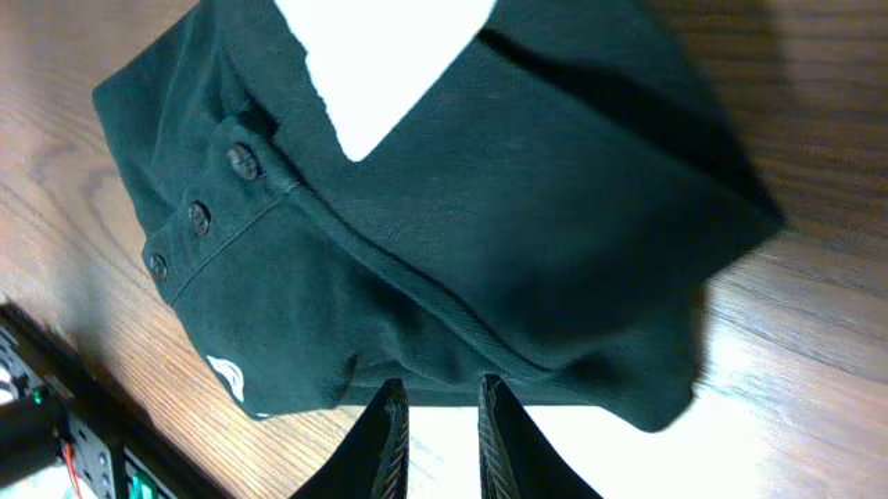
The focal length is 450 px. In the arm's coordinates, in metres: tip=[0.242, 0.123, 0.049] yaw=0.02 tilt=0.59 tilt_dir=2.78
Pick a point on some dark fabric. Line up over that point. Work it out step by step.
Dark fabric: pixel (501, 251)
Where the gripper would land: (512, 345)
Error right in the image ≈ -0.004 m
Error up in the image ≈ 0.027 m
Image right, in the arm's axes = (cos(yaw), sin(yaw)) = (cos(0.02), sin(0.02)) = (1.000, 0.020)
Image up, in the arm's axes = (-sin(yaw), cos(yaw)) = (-0.020, 1.000)
Move = error right · image right + error up · image up = -0.004 · (1.000, 0.020) + 0.027 · (-0.020, 1.000) = (-0.005, 0.027) m
Goal = tip + move = (0.242, 0.123) + (-0.005, 0.027) = (0.237, 0.150) m
Length of the move = √((-0.005)² + 0.027²) = 0.027 m
Lined up already (within 0.02 m)? 0.027 ≥ 0.02, so no
